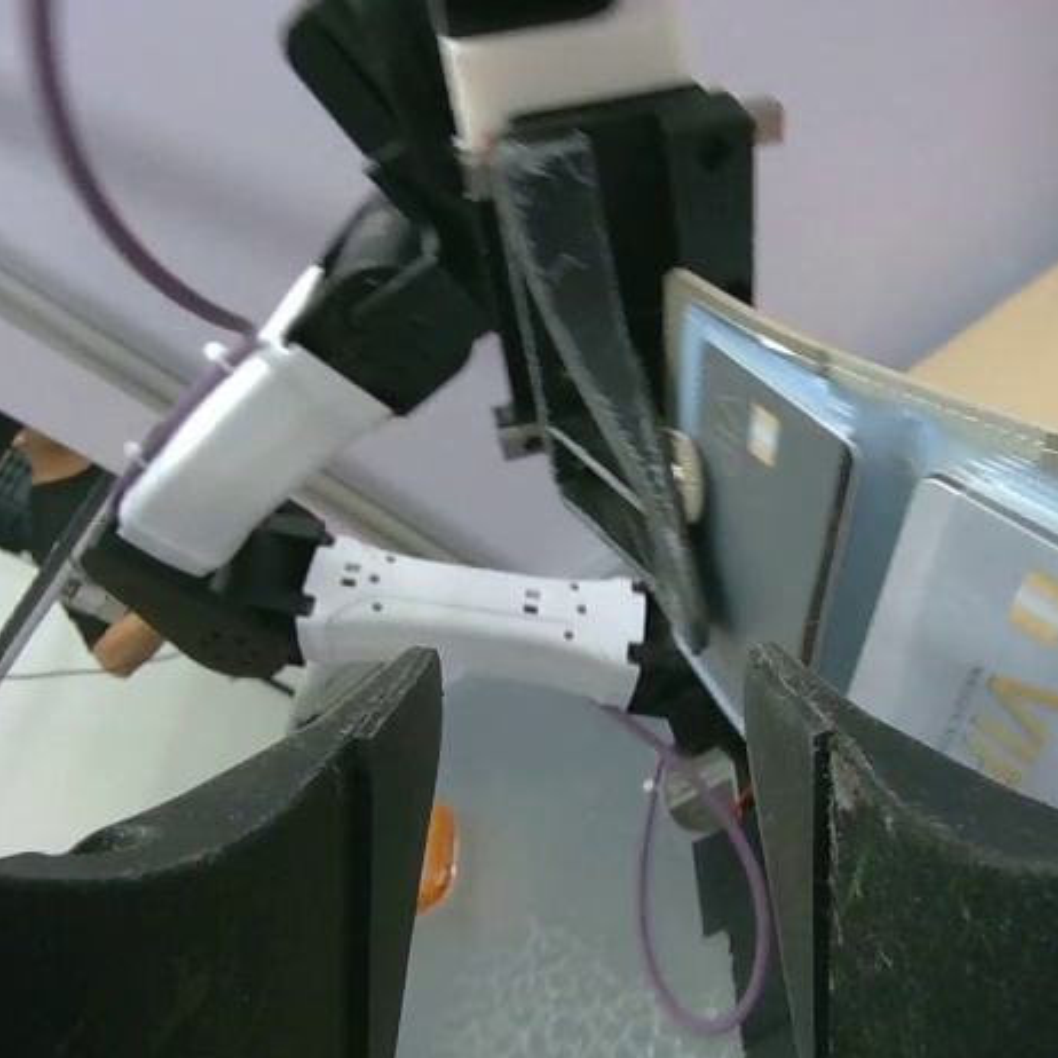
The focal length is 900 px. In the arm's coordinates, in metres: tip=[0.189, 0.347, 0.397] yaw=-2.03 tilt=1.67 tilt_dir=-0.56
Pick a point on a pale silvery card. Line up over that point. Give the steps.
Pale silvery card: at (1047, 669)
Spot straight below the gripper: right of the picture
Error right in the picture ≈ 0.056 m, ignoring height (the point only appears left of the landing spot because of the viewpoint)
Error up in the picture ≈ -0.012 m
Picture right, in the arm's axes = (cos(yaw), sin(yaw)) = (cos(-2.03), sin(-2.03)) = (-0.443, -0.896)
Picture up, in the arm's axes = (-sin(yaw), cos(yaw)) = (0.896, -0.443)
Move = error right · picture right + error up · picture up = 0.056 · (-0.443, -0.896) + (-0.012) · (0.896, -0.443) = (-0.036, -0.045) m
Goal = tip + move = (0.189, 0.347) + (-0.036, -0.045) = (0.153, 0.302) m
Length of the move = √((-0.036)² + (-0.045)²) = 0.058 m
Lined up already (within 0.02 m)? 0.058 ≥ 0.02, so no
